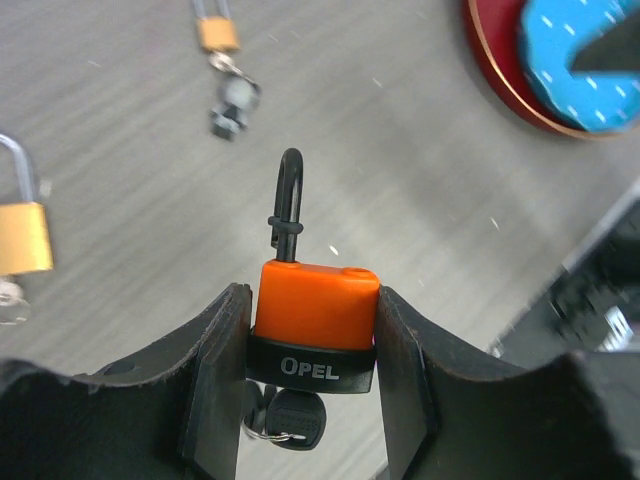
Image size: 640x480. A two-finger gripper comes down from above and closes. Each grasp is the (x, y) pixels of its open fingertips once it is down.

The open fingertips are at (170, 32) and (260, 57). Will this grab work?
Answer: Yes

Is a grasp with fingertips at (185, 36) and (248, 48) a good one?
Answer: Yes

